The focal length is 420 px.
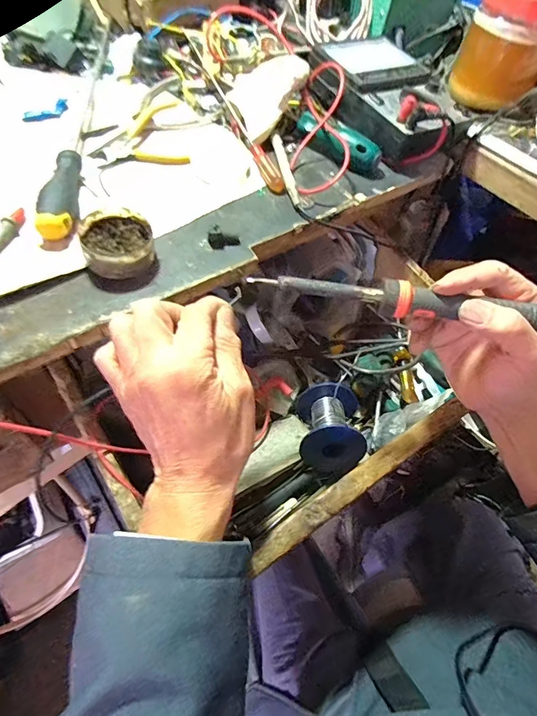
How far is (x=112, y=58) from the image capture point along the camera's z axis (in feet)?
1.583

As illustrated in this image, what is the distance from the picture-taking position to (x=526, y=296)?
0.295 m

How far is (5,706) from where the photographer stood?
772 millimetres

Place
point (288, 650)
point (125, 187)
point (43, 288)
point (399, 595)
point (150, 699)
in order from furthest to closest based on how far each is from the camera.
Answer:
point (399, 595) → point (288, 650) → point (125, 187) → point (43, 288) → point (150, 699)

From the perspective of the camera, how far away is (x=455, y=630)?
0.448 metres

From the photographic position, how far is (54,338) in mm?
296

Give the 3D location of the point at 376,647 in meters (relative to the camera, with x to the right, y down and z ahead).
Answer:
(0.112, 0.299, 0.436)

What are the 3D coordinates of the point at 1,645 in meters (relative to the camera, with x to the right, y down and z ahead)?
(-0.511, 0.550, 0.806)

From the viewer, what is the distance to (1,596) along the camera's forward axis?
75.0 centimetres

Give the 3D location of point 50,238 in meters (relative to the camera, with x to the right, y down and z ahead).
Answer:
(-0.174, -0.095, 0.335)

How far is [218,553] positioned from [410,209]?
0.512 m

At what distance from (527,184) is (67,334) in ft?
1.543

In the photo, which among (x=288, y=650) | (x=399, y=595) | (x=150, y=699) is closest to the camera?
(x=150, y=699)

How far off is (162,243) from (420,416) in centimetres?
30.5

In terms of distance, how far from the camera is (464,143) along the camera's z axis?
1.563ft

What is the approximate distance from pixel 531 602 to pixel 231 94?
0.648 metres

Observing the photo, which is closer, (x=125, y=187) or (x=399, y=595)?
(x=125, y=187)

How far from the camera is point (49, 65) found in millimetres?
473

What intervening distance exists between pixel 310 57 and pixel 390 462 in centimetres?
43.3

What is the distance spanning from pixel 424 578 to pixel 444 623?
0.090 metres

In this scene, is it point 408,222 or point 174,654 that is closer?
point 174,654

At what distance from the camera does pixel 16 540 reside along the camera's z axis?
710mm

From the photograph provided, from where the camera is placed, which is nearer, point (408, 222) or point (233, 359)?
point (233, 359)
